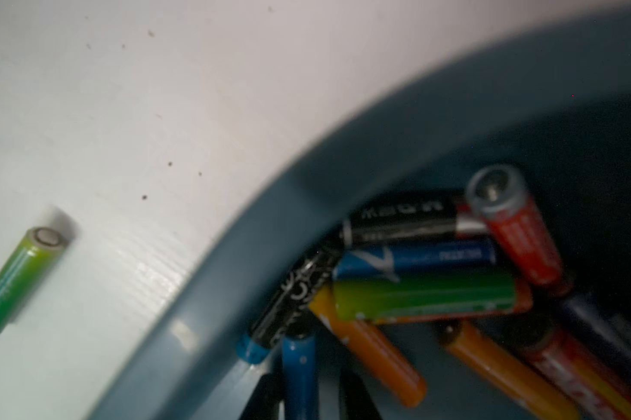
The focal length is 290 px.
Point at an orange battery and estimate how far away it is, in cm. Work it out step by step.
Location: (359, 335)
Opposite edges: (318, 292), (422, 400)
Apparent size = √((422 - 318)² + (400 - 292)²) = 150 px
Physical size ≈ 4.4 cm
Distance = focal length · physical size / apparent size = 290 · 4.4 / 150 = 8.5 cm
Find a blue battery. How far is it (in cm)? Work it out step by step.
Location: (379, 260)
Opposite edges: (335, 267), (495, 256)
Apparent size = √((495 - 335)² + (267 - 256)²) = 160 px
Physical size ≈ 4.1 cm
Distance = focal length · physical size / apparent size = 290 · 4.1 / 160 = 7.4 cm
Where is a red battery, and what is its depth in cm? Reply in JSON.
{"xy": [497, 194], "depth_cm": 6.0}
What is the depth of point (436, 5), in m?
0.07
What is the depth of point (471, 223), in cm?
7.5
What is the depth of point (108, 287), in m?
0.10
